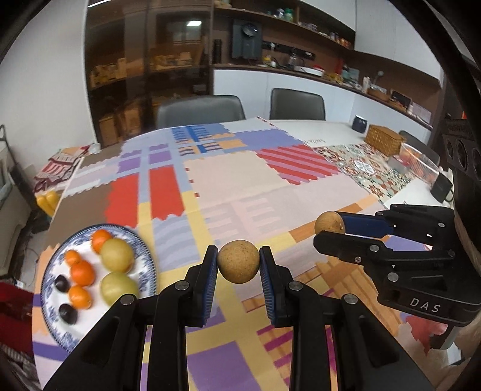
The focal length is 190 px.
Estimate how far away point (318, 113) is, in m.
0.926
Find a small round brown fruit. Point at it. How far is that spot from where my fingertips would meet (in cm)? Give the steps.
Where the fingertips would meet: pixel (238, 252), depth ≈ 13.1 cm
Small round brown fruit: pixel (239, 261), depth ≈ 10.6 cm
Forward = object depth - fingertip depth = 10.6 - 13.1 = -2.5 cm
Right of the fingertips ≈ 0.1 cm
Down from the fingertips ≈ -0.1 cm
Total distance = sqrt(forward^2 + right^2 + down^2) = sqrt((-2.5)^2 + 0.1^2 + (-0.1)^2) = 2.5 cm
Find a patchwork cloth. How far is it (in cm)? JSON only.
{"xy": [240, 186], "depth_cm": 36.5}
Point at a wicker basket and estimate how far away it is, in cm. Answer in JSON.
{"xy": [384, 138], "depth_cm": 60.0}
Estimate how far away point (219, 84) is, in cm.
98.8
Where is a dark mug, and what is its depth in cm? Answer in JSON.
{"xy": [360, 124], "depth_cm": 79.0}
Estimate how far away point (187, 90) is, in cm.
113.7
